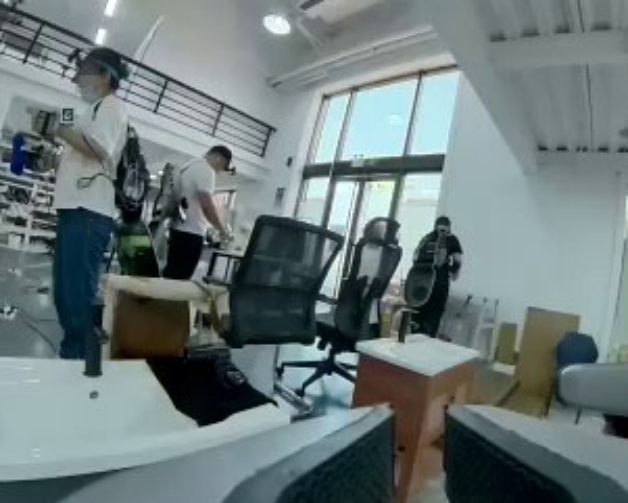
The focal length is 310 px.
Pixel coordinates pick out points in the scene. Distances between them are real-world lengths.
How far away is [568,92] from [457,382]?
8.497 ft

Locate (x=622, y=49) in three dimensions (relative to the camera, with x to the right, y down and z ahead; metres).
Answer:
(1.791, -1.337, 1.132)

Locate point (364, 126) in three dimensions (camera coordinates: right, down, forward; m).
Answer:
(0.874, -2.427, 5.852)

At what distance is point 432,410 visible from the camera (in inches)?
48.04

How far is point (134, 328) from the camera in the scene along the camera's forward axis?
1.003 metres

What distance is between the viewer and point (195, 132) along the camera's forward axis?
621.4 cm

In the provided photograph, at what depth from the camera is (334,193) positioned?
6087 mm

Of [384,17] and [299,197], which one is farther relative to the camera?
[299,197]

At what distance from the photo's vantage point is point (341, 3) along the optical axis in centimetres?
481.5

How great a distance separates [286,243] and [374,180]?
4305 mm

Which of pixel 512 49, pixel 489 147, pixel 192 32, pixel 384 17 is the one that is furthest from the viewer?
pixel 192 32

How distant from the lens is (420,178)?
4.796m

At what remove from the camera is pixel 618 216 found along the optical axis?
2403 millimetres

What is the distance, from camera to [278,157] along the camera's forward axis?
23.115ft

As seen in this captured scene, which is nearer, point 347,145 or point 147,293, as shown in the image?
point 147,293

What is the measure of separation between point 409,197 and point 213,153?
3.189 metres

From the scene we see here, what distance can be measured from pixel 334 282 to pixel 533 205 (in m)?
3.018

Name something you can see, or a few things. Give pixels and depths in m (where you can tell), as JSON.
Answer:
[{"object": "bag", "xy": [205, 382], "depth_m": 0.806}, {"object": "table", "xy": [26, 410]}]
